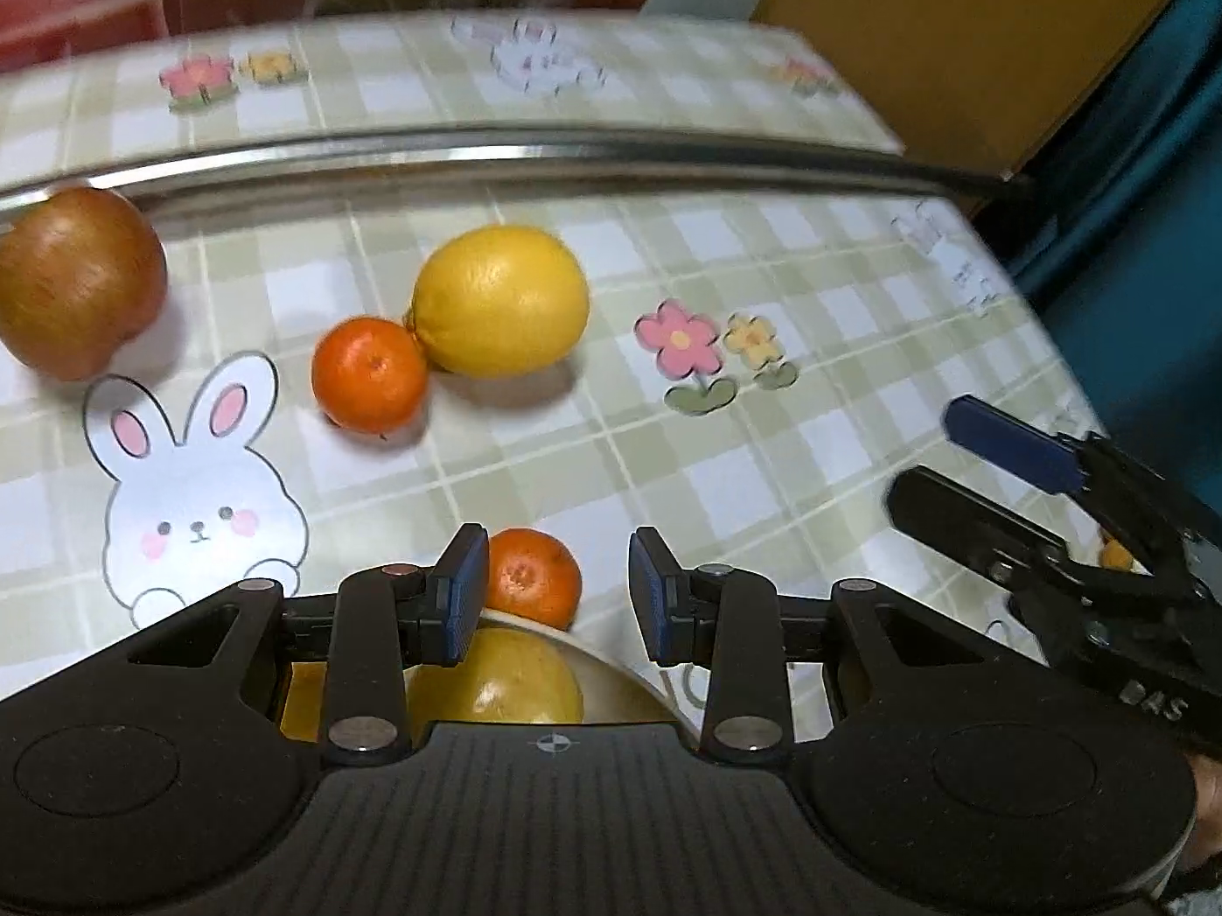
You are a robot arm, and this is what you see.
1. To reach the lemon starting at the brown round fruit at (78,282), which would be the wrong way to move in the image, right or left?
left
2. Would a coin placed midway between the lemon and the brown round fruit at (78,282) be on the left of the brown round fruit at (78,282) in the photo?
no
